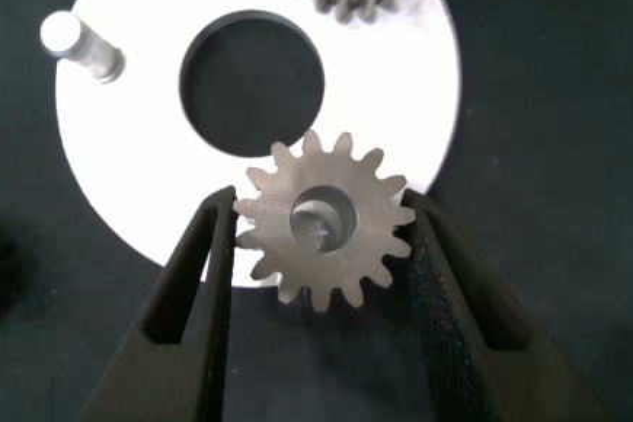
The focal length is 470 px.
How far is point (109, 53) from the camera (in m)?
0.154
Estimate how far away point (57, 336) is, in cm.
17.2
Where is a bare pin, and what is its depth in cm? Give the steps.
Position in the image: (82, 45)
Edge pixels: (44, 22), (119, 72)
Size in pixels = sqrt((119 - 44)^2 + (72 - 22)^2) = 90 px
True size: about 2.9 cm
Depth = focal length * true size / size in pixels = 470 * 2.9 / 90 = 15.1 cm
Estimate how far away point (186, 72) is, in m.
0.166
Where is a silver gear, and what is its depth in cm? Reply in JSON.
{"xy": [323, 239], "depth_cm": 11.1}
